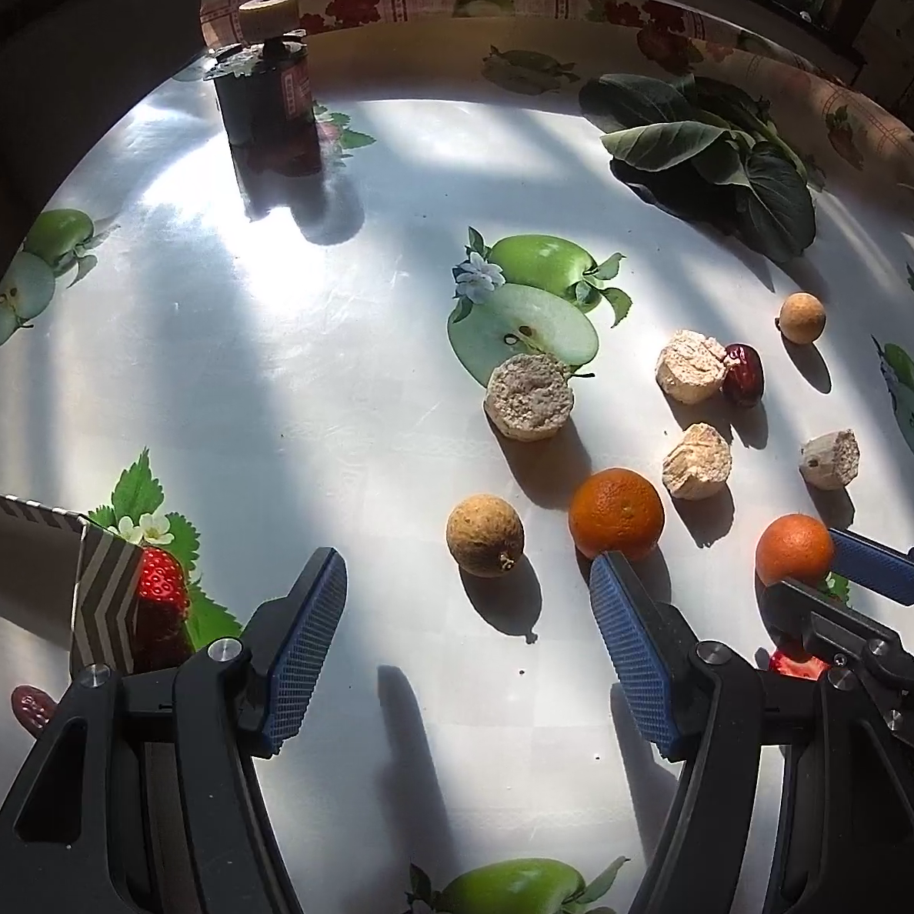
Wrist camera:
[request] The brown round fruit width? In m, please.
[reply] 0.023 meters
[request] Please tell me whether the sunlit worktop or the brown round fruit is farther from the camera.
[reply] The sunlit worktop
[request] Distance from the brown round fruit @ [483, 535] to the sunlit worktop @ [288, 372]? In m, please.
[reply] 0.096 meters
